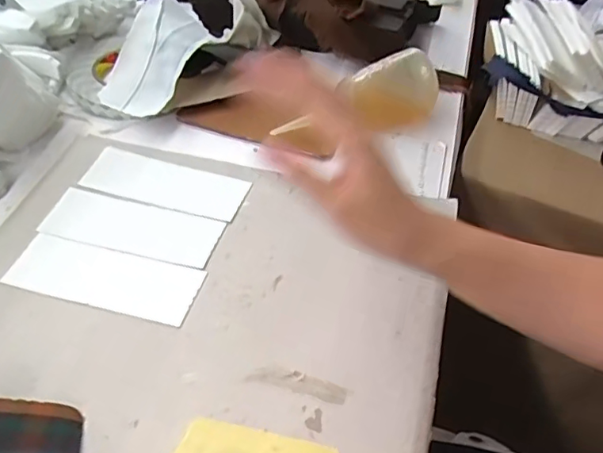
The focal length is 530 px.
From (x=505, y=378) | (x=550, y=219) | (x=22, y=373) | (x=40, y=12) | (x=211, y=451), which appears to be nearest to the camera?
(x=211, y=451)

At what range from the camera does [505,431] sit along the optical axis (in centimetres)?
74.9

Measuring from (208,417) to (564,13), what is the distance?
1.841 feet

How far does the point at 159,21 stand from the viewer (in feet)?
1.833

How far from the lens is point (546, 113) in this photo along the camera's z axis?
56.0cm

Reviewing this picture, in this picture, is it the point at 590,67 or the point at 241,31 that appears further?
the point at 241,31

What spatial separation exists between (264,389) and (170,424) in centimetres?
6.3

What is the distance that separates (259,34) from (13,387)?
1.439 ft

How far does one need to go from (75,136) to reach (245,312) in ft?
0.880

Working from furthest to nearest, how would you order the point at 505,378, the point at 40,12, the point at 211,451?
the point at 505,378, the point at 40,12, the point at 211,451

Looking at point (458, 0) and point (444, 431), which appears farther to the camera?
point (458, 0)

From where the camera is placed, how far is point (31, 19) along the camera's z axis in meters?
0.565

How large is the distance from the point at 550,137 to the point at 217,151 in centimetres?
36.5

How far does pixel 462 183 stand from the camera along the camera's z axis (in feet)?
1.723

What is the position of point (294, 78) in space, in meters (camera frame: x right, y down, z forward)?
(-0.007, -0.161, 0.581)

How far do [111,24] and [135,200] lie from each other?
28.5cm

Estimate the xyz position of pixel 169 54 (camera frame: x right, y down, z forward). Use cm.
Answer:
(-13.1, -17.2, 54.6)

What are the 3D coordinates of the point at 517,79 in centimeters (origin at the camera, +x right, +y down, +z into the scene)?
(23.0, -15.6, 55.3)

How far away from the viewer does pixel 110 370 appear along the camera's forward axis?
1.253ft

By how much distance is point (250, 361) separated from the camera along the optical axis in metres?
0.385

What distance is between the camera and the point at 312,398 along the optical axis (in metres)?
0.364

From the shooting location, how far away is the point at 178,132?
0.543m
